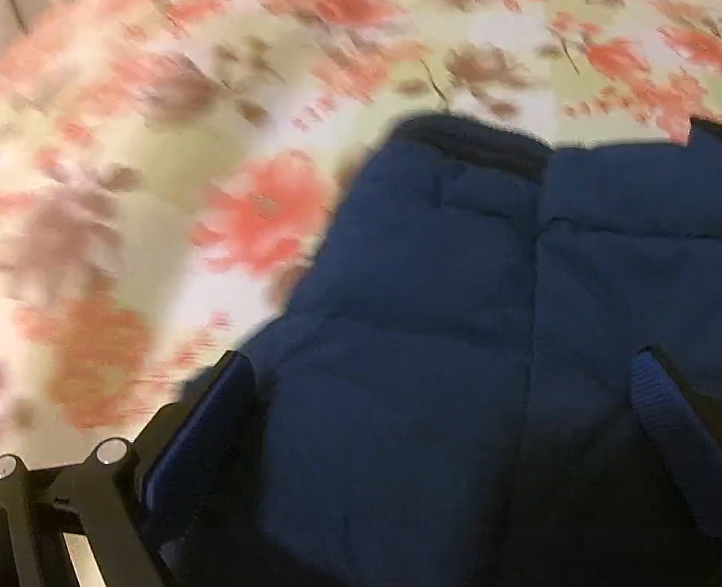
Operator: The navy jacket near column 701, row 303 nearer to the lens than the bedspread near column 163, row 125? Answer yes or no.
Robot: yes
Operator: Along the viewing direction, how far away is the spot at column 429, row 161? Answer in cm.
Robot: About 14.6 cm.
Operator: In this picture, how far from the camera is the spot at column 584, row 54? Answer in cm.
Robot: It's about 24.8 cm away.
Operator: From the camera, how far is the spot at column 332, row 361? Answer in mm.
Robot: Approximately 117 mm.
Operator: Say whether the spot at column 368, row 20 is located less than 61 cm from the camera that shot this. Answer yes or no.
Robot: yes
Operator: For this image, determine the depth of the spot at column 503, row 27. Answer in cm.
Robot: Its depth is about 28.1 cm.
